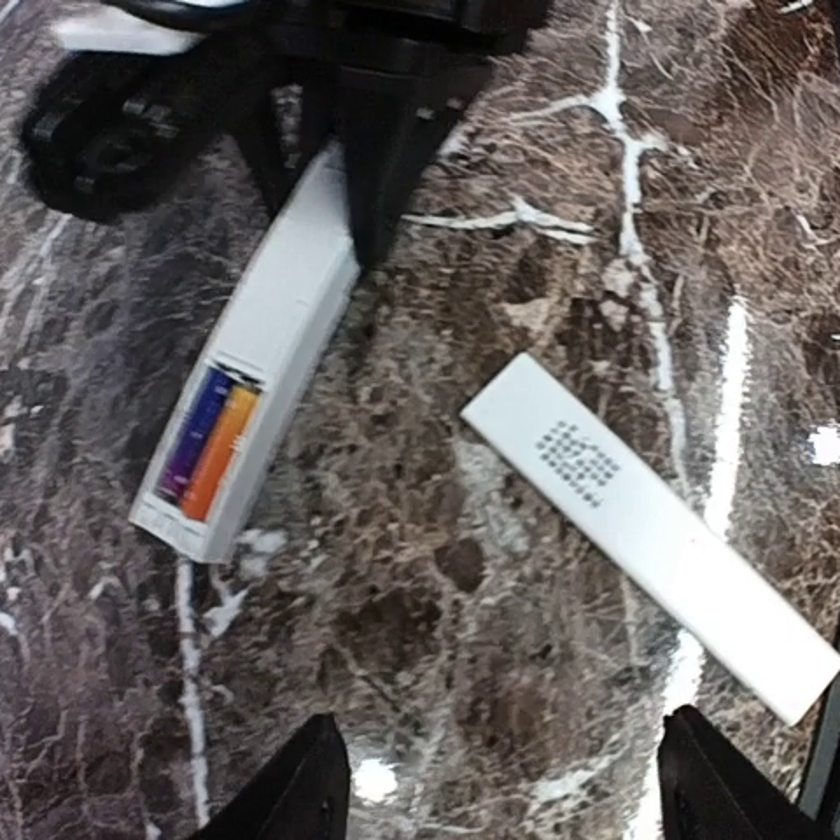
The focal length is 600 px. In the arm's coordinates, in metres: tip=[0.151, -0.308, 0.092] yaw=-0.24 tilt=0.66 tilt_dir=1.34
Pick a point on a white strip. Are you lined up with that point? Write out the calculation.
White strip: pixel (543, 429)
Spot straight below the gripper: (505, 665)
Error right in the image ≈ 0.013 m
Error up in the image ≈ 0.072 m
Image right, in the arm's axes = (cos(yaw), sin(yaw)) = (cos(-0.24), sin(-0.24)) = (0.971, -0.238)
Image up, in the arm's axes = (-sin(yaw), cos(yaw)) = (0.238, 0.971)
Move = error right * image right + error up * image up = 0.013 * (0.971, -0.238) + 0.072 * (0.238, 0.971) = (0.030, 0.067) m
New position = tip + move = (0.151, -0.308) + (0.030, 0.067) = (0.181, -0.241) m
Distance to move = sqrt(0.030^2 + 0.067^2) = 0.073 m
Lined up (within 0.02 m)? 0.073 >= 0.02, so no
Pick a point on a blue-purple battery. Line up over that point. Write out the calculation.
Blue-purple battery: pixel (209, 406)
Spot straight below the gripper: (505, 665)
Error right in the image ≈ -0.091 m
Error up in the image ≈ 0.078 m
Image right, in the arm's axes = (cos(yaw), sin(yaw)) = (cos(-0.24), sin(-0.24)) = (0.971, -0.238)
Image up, in the arm's axes = (-sin(yaw), cos(yaw)) = (0.238, 0.971)
Move = error right * image right + error up * image up = -0.091 * (0.971, -0.238) + 0.078 * (0.238, 0.971) = (-0.070, 0.097) m
New position = tip + move = (0.151, -0.308) + (-0.070, 0.097) = (0.081, -0.211) m
Distance to move = sqrt((-0.070)^2 + 0.097^2) = 0.120 m
Lined up already (within 0.02 m)? 0.120 >= 0.02, so no
